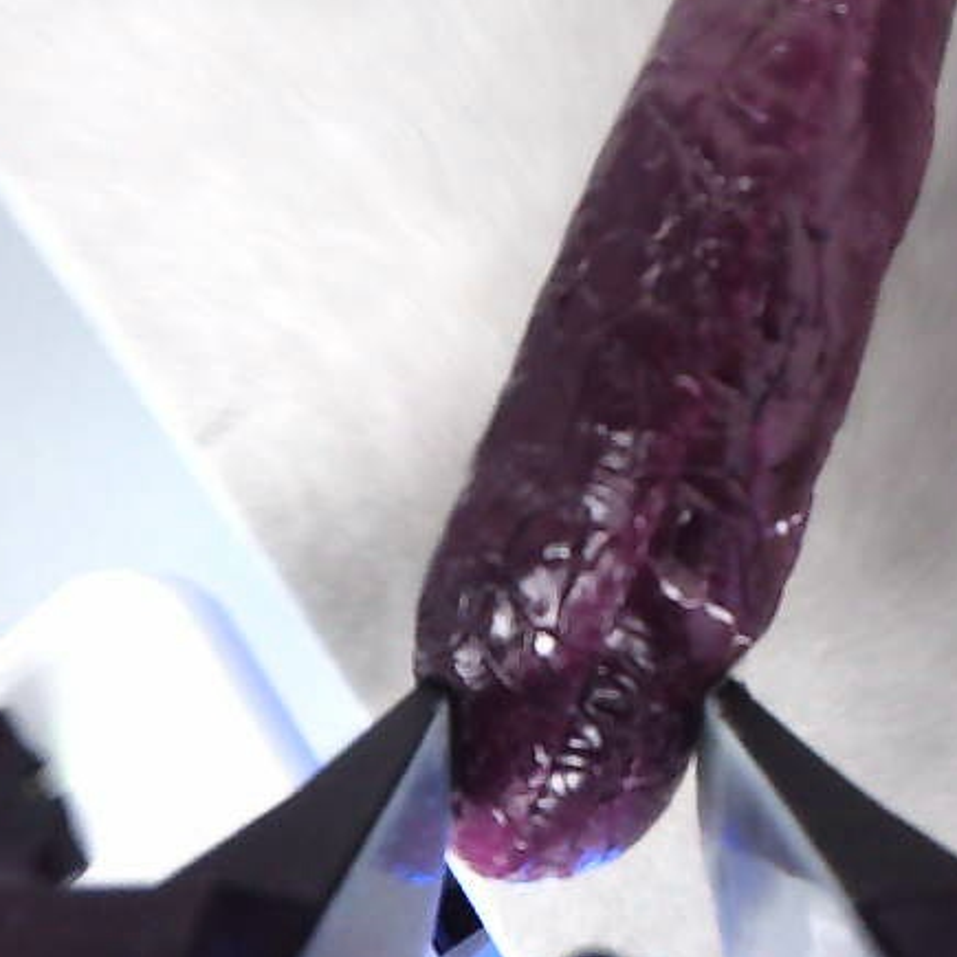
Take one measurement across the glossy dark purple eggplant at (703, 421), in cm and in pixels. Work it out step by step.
Actual size ≈ 4.0 cm
Opposite edges: (519, 346), (818, 468)
Size in the image = √((818 - 519)² + (468 - 346)²) = 323 px
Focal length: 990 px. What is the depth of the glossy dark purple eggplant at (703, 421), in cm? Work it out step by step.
Distance from the camera = focal length × actual size / size in the image = 990 × 4.0 / 323 = 12.3 cm
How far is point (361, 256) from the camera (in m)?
0.270
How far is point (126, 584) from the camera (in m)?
0.289
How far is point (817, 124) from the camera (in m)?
0.115
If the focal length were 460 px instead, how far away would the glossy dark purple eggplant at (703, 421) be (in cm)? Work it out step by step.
Distance from the camera = focal length × actual size / size in the image = 460 × 4.0 / 323 = 5.7 cm
